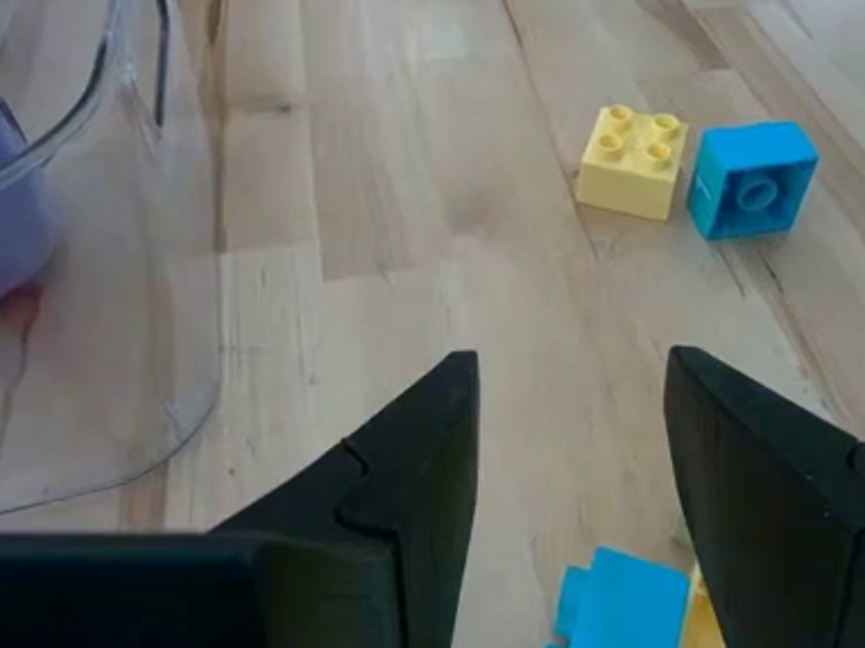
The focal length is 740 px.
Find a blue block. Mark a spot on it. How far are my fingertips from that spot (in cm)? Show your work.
Where the fingertips would meet: at (579, 378), depth ≈ 11.0 cm
Blue block: at (623, 601), depth ≈ 14.0 cm
Ahead = object depth - fingertip depth = 14.0 - 11.0 = 3.0 cm
Right of the fingertips ≈ 1.2 cm
Down from the fingertips ≈ 4.9 cm
Straight-line distance = √(ahead² + right² + down²) = √(3.0² + 1.2² + 4.9²) = 5.9 cm
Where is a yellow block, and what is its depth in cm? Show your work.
Pixel: (635, 157)
Opposite edges: (620, 211), (640, 111)
Apparent span = √((640 - 620)² + (211 - 111)²) = 102 px
Real span ≈ 3.7 cm
Depth = focal length × real span / apparent span = 740 × 3.7 / 102 = 26.8 cm
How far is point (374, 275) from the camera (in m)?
0.235
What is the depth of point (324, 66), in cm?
31.1
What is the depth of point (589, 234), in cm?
24.7
